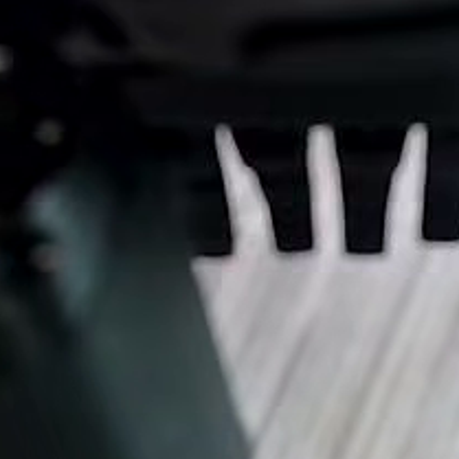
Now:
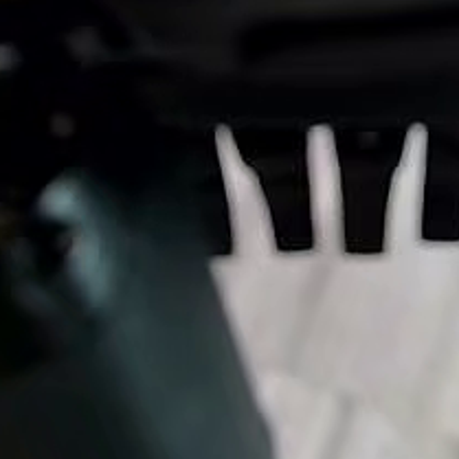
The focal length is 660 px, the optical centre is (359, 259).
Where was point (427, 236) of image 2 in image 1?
on the gripper
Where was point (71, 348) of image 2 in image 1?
on the gripper
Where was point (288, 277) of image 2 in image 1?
hidden
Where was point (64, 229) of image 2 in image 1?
on the gripper
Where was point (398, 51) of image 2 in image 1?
on the gripper
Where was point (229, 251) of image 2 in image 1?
on the gripper
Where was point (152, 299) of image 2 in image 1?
on the gripper
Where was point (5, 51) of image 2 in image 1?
on the gripper
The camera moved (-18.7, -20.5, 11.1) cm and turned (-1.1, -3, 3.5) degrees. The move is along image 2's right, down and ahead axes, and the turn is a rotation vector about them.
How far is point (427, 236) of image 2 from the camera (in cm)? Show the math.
In image 1: it moves with the camera, so can't triangulate
Estimated depth ≈ 14.6 cm
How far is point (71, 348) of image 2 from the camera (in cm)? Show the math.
In image 1: it moves with the camera, so can't triangulate
Estimated depth ≈ 6.7 cm
